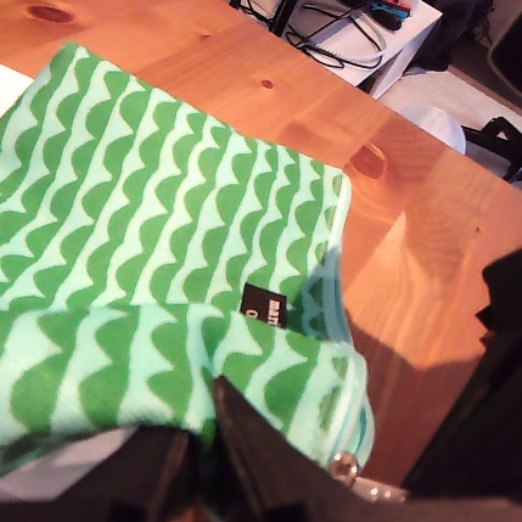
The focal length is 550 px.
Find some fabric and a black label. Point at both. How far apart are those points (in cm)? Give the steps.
Fabric: pixel (49, 282), depth ≈ 19.6 cm
Black label: pixel (263, 304), depth ≈ 22.6 cm
Offset across the image ≈ 8.1 cm
Depth offset = 22.6 − 19.6 = 3.0 cm
Total distance = √(offset across the image² + depth offset²) = √(8.1² + 3.0²) = 8.6 cm
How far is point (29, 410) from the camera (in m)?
0.10
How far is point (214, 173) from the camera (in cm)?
24.1
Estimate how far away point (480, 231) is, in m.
0.35
